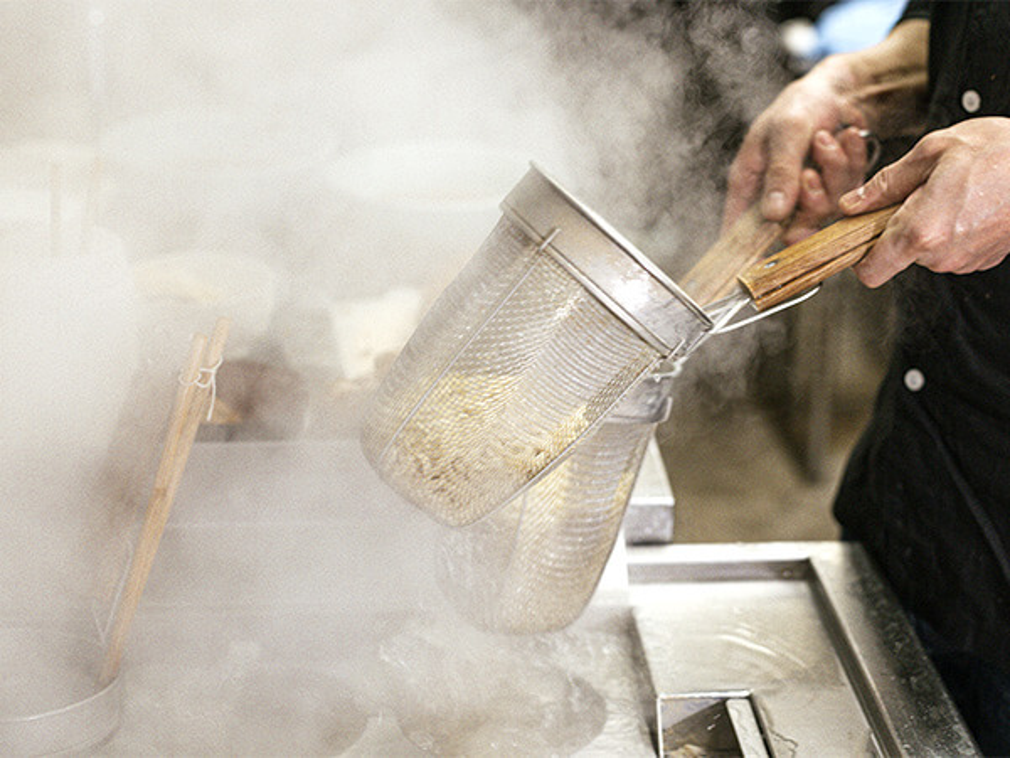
Figure out the length of the metal mesh noodle basket at (524, 357). Tell me briefly. -> At full length, the metal mesh noodle basket at (524, 357) measures close to 0.196 meters.
Tell me if the metal mesh noodle basket at (524, 357) would slide into a 0.07 meters opening without touching the sides. (yes/no) -> No
